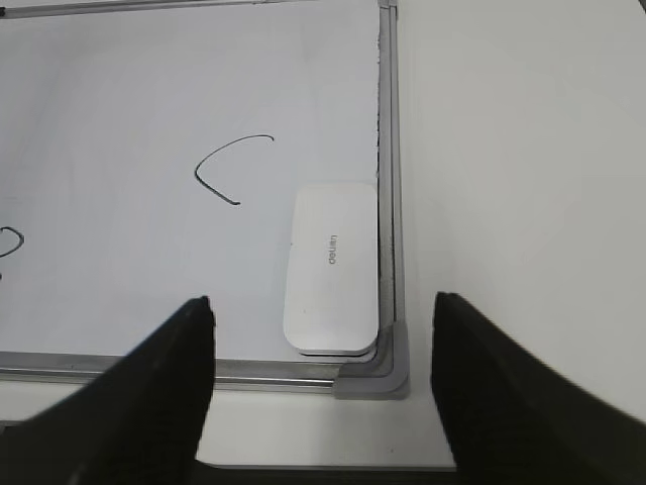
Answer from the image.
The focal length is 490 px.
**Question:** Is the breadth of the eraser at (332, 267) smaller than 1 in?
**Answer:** No.

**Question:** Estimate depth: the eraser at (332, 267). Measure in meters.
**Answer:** Around 0.358 m.

